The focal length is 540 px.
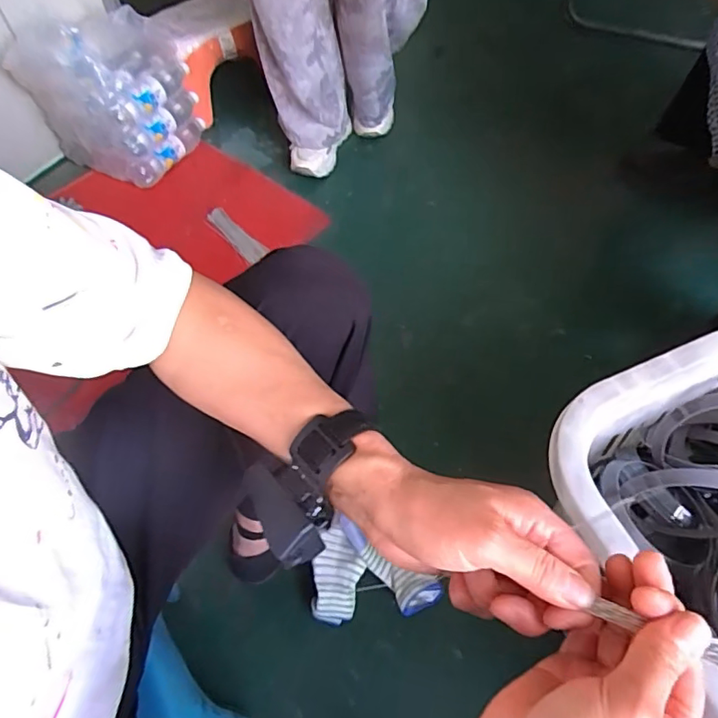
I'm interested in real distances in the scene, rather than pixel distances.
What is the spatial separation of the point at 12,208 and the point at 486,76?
146.8 centimetres

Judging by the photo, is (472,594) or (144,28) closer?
(472,594)

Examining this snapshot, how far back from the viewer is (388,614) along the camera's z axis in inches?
28.87

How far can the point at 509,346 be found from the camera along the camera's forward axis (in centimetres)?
99.6

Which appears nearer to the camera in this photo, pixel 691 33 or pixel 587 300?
pixel 587 300

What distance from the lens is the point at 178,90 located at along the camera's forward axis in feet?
3.996

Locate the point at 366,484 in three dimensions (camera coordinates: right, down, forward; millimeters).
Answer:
(5, 74, 315)

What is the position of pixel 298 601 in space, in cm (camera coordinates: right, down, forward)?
(-8.3, 33.7, 74.1)

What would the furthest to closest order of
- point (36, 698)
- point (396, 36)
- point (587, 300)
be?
point (396, 36) > point (587, 300) > point (36, 698)

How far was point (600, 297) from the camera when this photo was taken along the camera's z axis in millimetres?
990

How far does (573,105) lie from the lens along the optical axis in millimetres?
1278

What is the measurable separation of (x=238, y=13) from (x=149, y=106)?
1.339 feet

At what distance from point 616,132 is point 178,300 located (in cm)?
113.5

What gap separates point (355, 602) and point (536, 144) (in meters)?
1.073

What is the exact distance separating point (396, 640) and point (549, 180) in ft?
3.234

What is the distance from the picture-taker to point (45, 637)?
28.1cm

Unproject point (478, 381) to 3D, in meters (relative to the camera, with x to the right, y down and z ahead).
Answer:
(0.223, 0.042, 0.990)

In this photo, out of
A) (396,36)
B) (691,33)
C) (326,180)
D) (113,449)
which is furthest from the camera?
(691,33)

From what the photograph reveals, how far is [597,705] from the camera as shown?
23.6cm

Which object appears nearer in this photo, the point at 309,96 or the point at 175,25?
the point at 309,96

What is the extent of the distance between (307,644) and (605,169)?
3.591 feet

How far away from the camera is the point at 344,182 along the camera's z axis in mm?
1253

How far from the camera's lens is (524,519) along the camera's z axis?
0.299 meters
